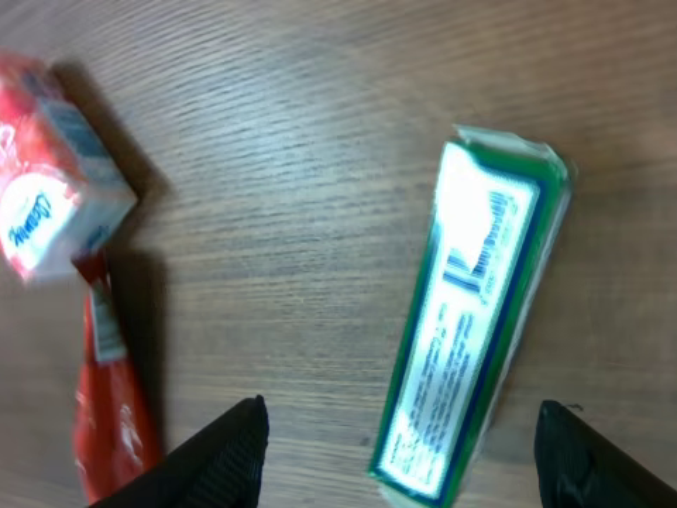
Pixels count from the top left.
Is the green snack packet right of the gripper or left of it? right
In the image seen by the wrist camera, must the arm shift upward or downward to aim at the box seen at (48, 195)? up
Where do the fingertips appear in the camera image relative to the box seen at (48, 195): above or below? below
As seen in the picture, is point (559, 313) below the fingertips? no
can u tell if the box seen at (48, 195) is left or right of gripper left
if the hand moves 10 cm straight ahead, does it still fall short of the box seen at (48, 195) no
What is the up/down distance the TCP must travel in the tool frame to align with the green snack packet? 4.4 cm up
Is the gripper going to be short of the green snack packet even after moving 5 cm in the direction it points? no
